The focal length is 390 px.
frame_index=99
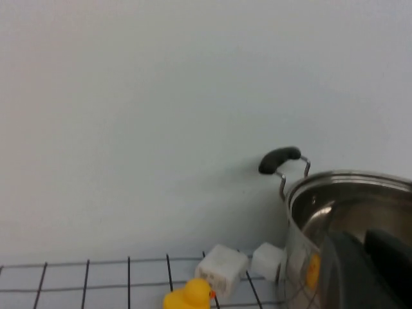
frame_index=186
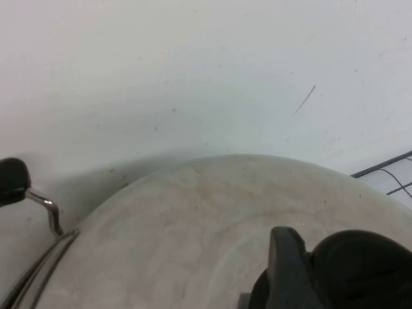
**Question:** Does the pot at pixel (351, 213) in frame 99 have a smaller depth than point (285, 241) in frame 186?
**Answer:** No.

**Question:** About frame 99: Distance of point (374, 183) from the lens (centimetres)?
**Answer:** 51

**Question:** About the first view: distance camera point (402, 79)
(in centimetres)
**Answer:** 54

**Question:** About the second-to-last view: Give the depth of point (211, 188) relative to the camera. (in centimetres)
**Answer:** 55

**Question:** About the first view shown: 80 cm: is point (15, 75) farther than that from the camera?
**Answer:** No.

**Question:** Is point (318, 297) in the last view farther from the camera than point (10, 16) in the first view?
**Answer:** No.

